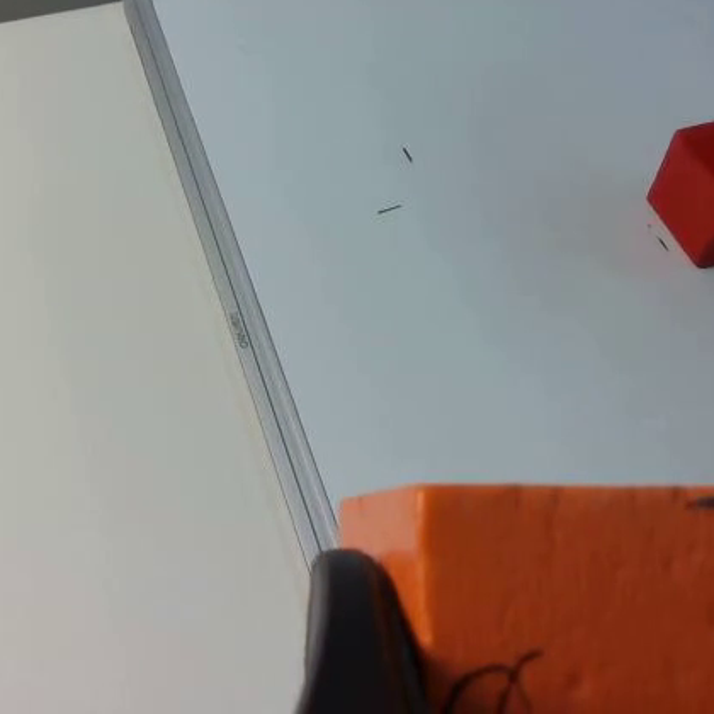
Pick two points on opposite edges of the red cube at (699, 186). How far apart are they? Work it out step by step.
Real size ≈ 6.8 cm
Edges: (699, 124), (699, 266)
Apparent size = 266 − 124 = 142 px
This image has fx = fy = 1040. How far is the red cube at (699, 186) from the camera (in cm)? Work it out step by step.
Depth = focal length × real size / apparent size = 1040 × 6.8 / 142 = 49.8 cm
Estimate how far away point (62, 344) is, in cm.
51.6
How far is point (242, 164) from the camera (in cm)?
58.0
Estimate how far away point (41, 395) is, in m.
0.499
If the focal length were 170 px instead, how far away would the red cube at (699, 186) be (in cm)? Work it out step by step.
Depth = focal length × real size / apparent size = 170 × 6.8 / 142 = 8.1 cm
